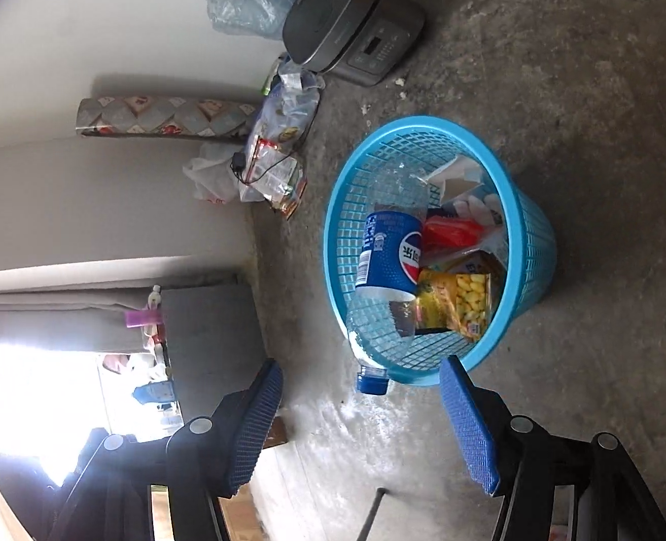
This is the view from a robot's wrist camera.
Relative to the camera, is point x=158, y=378 farther off than point x=378, y=351?

yep

Please compute the straight-line distance between point x=503, y=347 and point x=158, y=378. (Unit: metres) No need to be exact.

Roughly 1.23 meters in a straight line.

Camera distance of point x=480, y=262? (Unit: metres) No need to be exact.

I'd estimate 0.28 meters.

Based on this photo, what's the distance between point x=378, y=351 and point x=580, y=297? (Unit: metres) No need to be exact.

Looks like 0.27 meters.

Point x=491, y=399 and point x=212, y=174: which one is nearer to the camera?

That's point x=491, y=399.

As seen in the photo, which lies farther from the camera: point x=503, y=347 or point x=580, y=297?

Probably point x=503, y=347.

If you stretched a string from point x=480, y=262 straight to point x=491, y=399, how long would it be? (Unit: metres) No need to be exact.

They're about 0.22 meters apart.

